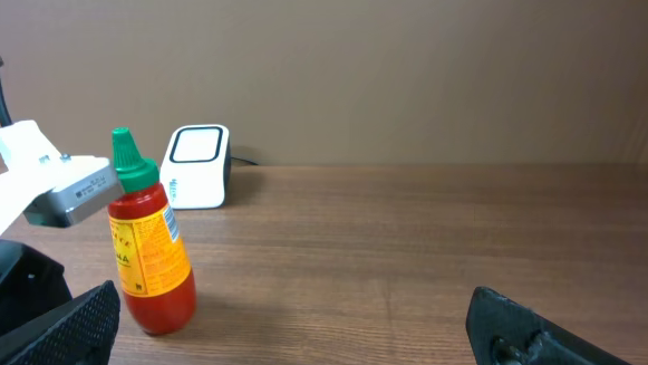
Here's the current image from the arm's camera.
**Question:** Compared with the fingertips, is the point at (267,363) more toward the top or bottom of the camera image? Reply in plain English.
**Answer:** The point at (267,363) is nearer the bottom of the camera image than the fingertips.

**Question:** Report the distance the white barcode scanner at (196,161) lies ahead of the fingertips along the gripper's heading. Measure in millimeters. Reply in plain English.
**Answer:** The white barcode scanner at (196,161): 401 millimetres.

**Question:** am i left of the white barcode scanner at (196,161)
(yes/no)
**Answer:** No

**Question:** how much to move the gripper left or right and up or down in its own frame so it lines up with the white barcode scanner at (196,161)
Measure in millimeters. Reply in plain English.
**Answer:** You'd move 140 millimetres to the left and 130 millimetres down.

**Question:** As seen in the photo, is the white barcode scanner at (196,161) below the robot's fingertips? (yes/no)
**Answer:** No.

